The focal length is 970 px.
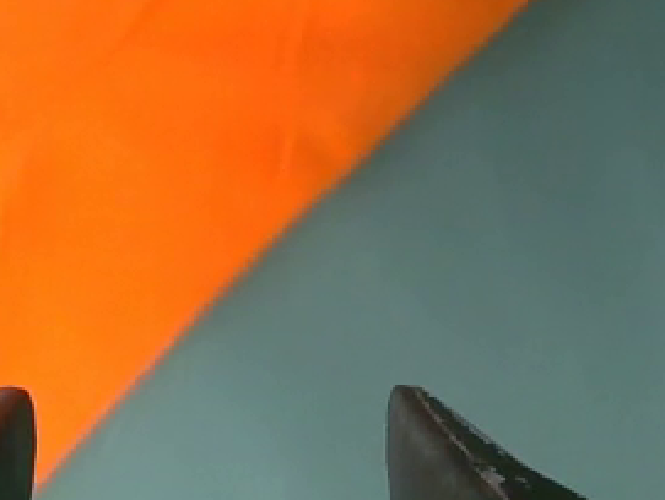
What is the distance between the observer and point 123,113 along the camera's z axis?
0.717 ft

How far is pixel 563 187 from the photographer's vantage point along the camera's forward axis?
186 millimetres

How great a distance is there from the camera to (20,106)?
0.23 metres

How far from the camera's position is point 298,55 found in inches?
7.61

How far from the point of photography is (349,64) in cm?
19.0

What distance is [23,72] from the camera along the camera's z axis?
0.746 ft

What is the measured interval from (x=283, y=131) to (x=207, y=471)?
0.10m

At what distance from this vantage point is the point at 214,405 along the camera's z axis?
0.795ft

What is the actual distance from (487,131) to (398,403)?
67 mm

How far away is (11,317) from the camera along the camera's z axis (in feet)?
0.83

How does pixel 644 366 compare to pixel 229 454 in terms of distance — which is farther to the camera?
pixel 229 454

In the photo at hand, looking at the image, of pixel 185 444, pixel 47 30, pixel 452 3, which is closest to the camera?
pixel 452 3

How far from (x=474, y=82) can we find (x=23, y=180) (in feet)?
0.38

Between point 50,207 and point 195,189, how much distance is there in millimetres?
44

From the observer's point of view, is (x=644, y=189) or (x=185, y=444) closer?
(x=644, y=189)

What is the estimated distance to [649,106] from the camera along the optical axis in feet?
0.58

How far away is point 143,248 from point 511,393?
3.57 inches

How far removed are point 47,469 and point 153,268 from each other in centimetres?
8.5

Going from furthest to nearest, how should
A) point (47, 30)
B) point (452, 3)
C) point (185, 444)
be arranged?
point (185, 444)
point (47, 30)
point (452, 3)

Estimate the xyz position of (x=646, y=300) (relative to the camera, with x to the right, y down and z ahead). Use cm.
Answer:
(5.8, 0.9, 18.5)

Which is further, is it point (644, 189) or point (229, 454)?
point (229, 454)

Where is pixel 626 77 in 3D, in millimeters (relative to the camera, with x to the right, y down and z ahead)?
(51, -30, 176)

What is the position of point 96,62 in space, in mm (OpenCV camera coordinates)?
(-54, -43, 217)
